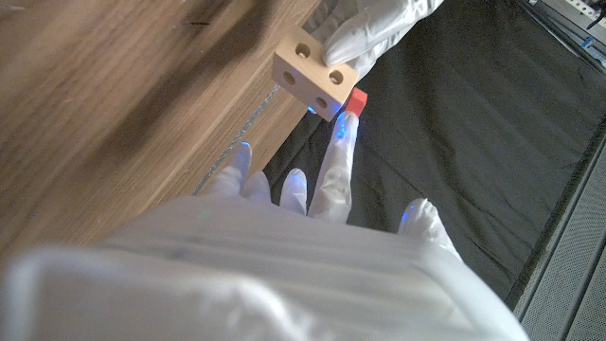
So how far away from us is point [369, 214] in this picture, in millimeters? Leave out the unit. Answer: 635
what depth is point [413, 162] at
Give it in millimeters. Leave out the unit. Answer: 661
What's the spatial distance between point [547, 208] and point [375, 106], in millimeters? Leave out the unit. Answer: 617
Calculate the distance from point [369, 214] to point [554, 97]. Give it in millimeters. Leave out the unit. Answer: 733
